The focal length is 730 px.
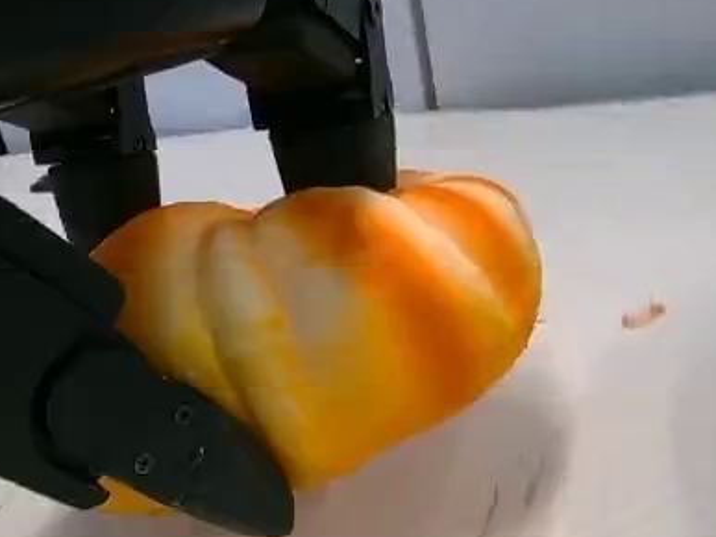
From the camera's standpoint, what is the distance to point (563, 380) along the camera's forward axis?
20.4 cm

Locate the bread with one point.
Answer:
(320, 321)

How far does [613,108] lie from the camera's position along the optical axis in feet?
1.308

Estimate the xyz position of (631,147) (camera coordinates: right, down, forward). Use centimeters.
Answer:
(12.6, -5.7, 34.8)

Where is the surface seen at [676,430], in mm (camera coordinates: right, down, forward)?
(73, 37, 181)

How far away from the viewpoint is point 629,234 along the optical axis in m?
0.272

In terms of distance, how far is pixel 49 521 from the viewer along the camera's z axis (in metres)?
0.184

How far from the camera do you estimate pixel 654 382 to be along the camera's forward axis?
0.198 metres

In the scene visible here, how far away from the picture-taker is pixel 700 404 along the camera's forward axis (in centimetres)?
18.8

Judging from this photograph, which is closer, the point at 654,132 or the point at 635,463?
the point at 635,463

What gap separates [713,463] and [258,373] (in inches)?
4.30

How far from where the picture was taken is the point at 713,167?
312 mm

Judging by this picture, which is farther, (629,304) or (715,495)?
(629,304)

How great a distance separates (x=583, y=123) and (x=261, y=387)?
1.033 ft

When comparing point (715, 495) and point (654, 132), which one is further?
point (654, 132)

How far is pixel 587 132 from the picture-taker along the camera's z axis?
1.221ft

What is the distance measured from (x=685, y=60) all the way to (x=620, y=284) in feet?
0.660
